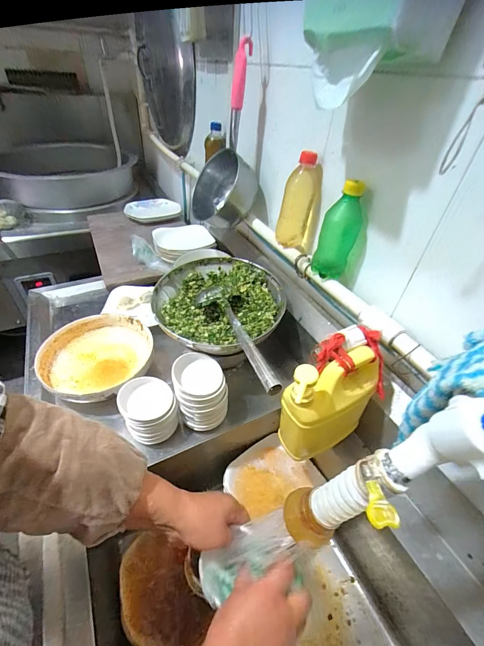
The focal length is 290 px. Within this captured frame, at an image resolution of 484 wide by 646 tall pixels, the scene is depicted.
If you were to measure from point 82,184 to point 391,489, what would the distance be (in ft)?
4.75

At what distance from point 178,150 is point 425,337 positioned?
1247 millimetres

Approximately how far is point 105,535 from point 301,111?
0.79 metres

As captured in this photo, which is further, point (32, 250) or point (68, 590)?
point (32, 250)

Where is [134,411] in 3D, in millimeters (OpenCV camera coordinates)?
(-190, 155, 517)

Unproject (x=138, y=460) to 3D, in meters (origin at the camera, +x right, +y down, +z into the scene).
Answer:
(-0.115, 0.153, 0.327)

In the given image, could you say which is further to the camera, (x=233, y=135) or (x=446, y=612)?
(x=233, y=135)

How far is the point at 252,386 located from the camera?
627 millimetres

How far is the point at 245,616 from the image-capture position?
0.31m

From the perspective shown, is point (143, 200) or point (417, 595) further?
point (143, 200)

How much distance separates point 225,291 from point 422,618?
633mm

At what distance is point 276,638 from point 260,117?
91.4 centimetres

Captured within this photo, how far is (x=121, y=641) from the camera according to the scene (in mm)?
454

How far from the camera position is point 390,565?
492 mm

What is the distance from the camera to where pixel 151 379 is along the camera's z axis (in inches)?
21.40

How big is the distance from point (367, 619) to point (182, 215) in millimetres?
1310

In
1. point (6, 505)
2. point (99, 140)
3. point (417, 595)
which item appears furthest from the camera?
point (99, 140)

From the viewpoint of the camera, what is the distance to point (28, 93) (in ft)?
4.52

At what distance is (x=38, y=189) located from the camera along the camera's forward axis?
47.78 inches

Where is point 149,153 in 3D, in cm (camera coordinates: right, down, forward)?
(-50.7, -92.4, 160.6)

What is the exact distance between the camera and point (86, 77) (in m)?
1.37

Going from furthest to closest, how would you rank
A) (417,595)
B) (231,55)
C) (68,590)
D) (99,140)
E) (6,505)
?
(99,140)
(231,55)
(417,595)
(68,590)
(6,505)

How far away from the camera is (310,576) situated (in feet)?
1.91
